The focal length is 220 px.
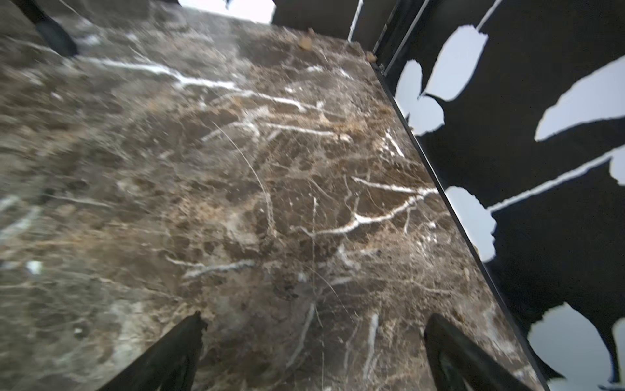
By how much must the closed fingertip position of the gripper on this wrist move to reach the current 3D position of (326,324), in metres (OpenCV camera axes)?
(0.012, 0.035, 0.070)

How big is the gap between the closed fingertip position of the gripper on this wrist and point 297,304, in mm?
74

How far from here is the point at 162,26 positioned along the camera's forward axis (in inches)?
10.28

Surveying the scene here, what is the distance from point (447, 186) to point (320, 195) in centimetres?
24.0

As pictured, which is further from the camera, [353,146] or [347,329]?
[353,146]

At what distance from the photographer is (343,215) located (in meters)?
0.216

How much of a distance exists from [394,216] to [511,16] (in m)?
0.269

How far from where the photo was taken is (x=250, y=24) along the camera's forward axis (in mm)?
323

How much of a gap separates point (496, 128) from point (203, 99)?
1.158ft

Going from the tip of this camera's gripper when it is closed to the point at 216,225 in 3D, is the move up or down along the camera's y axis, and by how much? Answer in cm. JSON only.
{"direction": "up", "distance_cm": 3.3}

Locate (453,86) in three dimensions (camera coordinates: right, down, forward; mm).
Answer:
(215, -159, 326)

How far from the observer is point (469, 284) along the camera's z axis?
225 mm

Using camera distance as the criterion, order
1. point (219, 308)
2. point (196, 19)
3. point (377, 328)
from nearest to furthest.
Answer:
point (219, 308) → point (377, 328) → point (196, 19)

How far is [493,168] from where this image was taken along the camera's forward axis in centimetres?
28.4

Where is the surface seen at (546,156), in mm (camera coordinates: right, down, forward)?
(257, -45, 238)

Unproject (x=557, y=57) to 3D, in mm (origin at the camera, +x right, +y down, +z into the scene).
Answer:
(258, -139, 227)

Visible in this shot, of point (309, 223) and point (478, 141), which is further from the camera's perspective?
point (478, 141)

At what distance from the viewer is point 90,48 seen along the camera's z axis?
0.214 meters

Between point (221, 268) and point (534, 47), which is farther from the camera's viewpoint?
point (534, 47)

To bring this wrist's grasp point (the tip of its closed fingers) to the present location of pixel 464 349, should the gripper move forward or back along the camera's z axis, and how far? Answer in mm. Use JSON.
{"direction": "back", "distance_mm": 24}

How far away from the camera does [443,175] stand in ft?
1.144

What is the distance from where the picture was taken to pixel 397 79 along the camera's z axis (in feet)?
1.399

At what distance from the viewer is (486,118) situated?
288 mm

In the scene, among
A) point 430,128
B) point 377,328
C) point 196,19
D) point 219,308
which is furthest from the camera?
point 430,128

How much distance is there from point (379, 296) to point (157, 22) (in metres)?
0.374

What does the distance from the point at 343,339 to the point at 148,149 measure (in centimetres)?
21.3

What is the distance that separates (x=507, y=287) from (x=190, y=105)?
419mm
